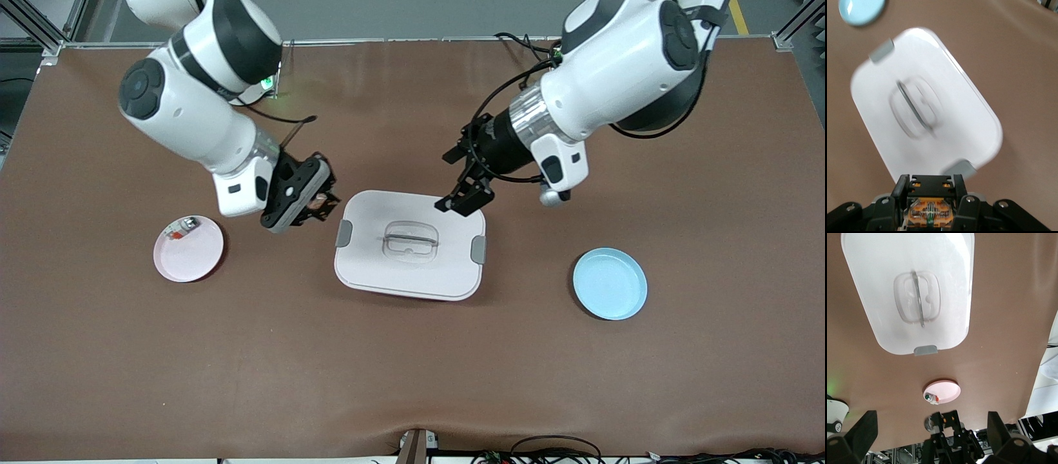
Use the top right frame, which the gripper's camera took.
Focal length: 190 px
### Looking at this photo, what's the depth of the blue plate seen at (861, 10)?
Approximately 648 millimeters.

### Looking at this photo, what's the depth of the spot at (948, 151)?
Approximately 352 millimeters.

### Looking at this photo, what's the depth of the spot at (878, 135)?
Approximately 397 millimeters.

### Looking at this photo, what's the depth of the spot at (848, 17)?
Approximately 657 millimeters.

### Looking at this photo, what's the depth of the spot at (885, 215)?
Approximately 96 millimeters.

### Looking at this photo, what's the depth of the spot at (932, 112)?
Approximately 371 millimeters.

